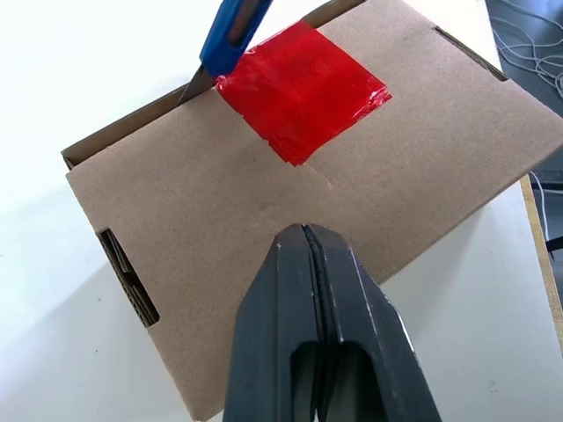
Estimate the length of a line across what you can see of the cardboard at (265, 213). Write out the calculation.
Actual size ≈ 15.6 cm
Edges: (125, 290), (510, 81)
Apparent size = sqrt((510 - 125)^2 + (290 - 81)^2) = 438 px
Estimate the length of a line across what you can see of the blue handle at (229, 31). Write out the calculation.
Actual size ≈ 1.4 cm
Edges: (213, 22), (249, 42)
Apparent size = sqrt((249 - 213)^2 + (42 - 22)^2) = 41 px
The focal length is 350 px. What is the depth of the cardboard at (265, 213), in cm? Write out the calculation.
Depth = focal length * actual size / apparent size = 350 * 15.6 / 438 = 12.5 cm
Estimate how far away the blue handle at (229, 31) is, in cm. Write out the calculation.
Depth = focal length * actual size / apparent size = 350 * 1.4 / 41 = 12.0 cm
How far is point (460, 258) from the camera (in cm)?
17.0
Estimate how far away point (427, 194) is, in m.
0.111
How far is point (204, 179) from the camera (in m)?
0.120
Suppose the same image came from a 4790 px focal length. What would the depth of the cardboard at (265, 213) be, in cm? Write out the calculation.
Depth = focal length * actual size / apparent size = 4790 * 15.6 / 438 = 170.6 cm
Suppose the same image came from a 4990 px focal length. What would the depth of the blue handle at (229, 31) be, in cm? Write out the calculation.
Depth = focal length * actual size / apparent size = 4990 * 1.4 / 41 = 170.4 cm
